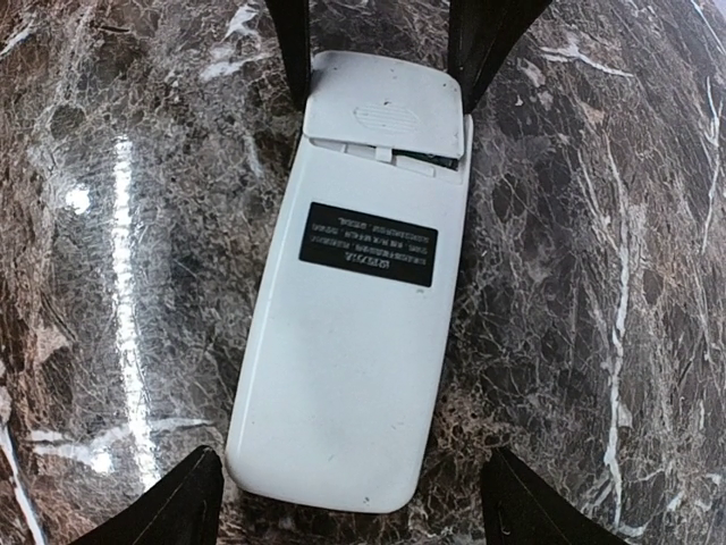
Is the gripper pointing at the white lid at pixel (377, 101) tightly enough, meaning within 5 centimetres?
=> No.
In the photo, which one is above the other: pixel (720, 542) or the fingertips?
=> The fingertips.
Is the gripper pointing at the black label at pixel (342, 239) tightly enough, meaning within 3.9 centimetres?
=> No.
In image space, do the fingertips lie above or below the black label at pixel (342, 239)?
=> Below.
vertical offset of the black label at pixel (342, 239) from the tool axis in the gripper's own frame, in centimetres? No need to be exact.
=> 5 centimetres up.
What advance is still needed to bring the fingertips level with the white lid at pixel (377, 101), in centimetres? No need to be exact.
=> About 6 centimetres.
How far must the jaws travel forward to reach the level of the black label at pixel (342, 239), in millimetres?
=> About 36 millimetres.
